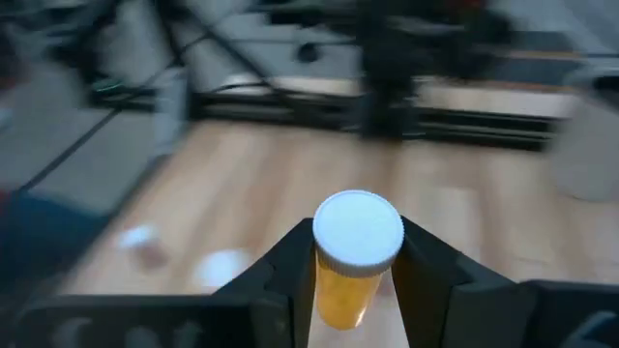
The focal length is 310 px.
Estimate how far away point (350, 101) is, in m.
0.62
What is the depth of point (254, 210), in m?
0.46
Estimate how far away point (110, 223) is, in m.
0.45
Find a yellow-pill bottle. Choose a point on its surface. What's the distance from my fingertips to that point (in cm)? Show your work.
Where the fingertips would meet: pixel (341, 229), depth ≈ 10.9 cm
Yellow-pill bottle: pixel (358, 220), depth ≈ 9.3 cm
Ahead = object depth - fingertip depth = 9.3 - 10.9 = -1.6 cm
Right of the fingertips ≈ 0.3 cm
Down from the fingertips ≈ -0.5 cm
Distance = √(ahead² + right² + down²) = √((-1.6)² + 0.3² + (-0.5)²) = 1.7 cm
